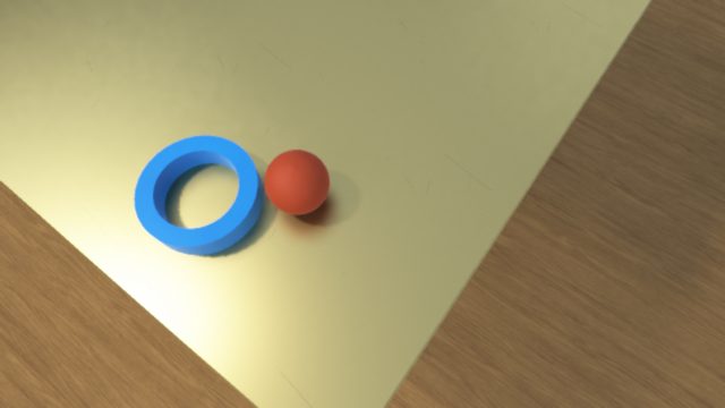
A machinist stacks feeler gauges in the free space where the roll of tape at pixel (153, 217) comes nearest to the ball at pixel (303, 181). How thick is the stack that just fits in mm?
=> Roughly 8 millimeters
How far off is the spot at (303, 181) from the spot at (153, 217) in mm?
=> Roughly 137 millimeters
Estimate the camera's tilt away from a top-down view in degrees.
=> Roughly 23 deg
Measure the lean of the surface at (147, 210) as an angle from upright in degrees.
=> Roughly 89 deg
